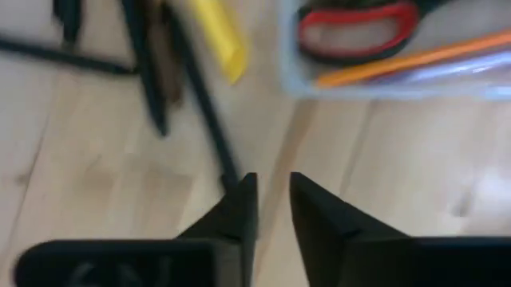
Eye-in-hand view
how far ahead along the gripper direction is the yellow pencil near (219, 36)
Report lengths in inches. Just the number.
=> 2.4
What forward advance puts the fingertips level with the orange pencil near (415, 59)? Report lengths in inches. Just the number.
=> 2.5
Is the gripper currently to the right of the yellow pencil near (219, 36), so that it must move left?
=> Yes
